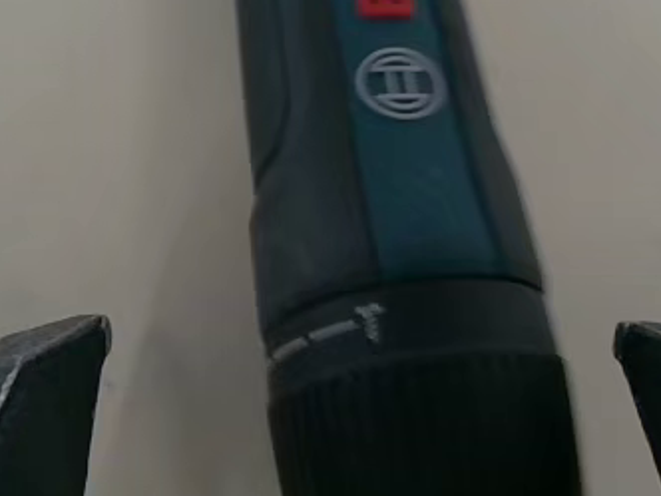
Input: How far is point column 212, row 445 from where the picture was taken?
Output: about 4.3 in
Input: Give me the depth of point column 277, row 180.
Output: about 3.6 in
Input: Which of these two is further from the camera: point column 640, row 327, point column 150, row 198?
Output: point column 150, row 198
Input: What's the depth of point column 98, row 337 in this frame?
Output: about 4.0 in
Input: How far off is point column 452, row 257 from whoever took this picture?
Output: about 3.6 in
